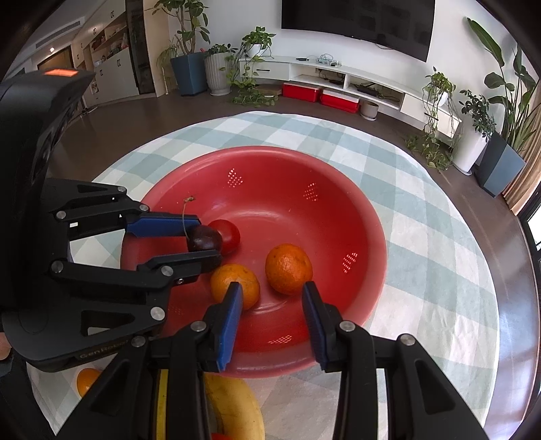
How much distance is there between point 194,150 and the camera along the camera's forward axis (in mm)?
282

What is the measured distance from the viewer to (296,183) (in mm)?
194

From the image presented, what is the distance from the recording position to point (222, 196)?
0.652 ft

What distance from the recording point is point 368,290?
0.111 meters

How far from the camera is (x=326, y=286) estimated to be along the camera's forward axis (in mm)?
151

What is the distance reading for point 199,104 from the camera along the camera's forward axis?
170.1cm

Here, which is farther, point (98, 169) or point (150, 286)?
point (98, 169)

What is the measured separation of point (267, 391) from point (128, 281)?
11.9 cm

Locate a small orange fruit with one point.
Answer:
(86, 381)

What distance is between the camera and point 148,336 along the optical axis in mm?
69

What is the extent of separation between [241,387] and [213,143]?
1.030 feet

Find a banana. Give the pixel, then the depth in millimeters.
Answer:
[236, 406], 93 millimeters

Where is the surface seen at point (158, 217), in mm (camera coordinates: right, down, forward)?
(-77, -13, 127)

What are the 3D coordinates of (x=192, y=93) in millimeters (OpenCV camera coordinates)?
(-908, -1630, 1853)

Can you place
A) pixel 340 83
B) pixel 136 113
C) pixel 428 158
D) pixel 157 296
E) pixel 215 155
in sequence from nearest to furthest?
pixel 157 296 → pixel 215 155 → pixel 428 158 → pixel 340 83 → pixel 136 113

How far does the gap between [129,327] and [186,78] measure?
2.583m

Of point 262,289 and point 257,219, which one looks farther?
point 257,219

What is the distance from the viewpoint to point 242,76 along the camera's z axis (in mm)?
1552

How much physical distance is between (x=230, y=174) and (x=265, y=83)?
2.072 m

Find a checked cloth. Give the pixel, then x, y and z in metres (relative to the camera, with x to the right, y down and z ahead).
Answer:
(422,210), at (0.208, -0.035, 0.228)
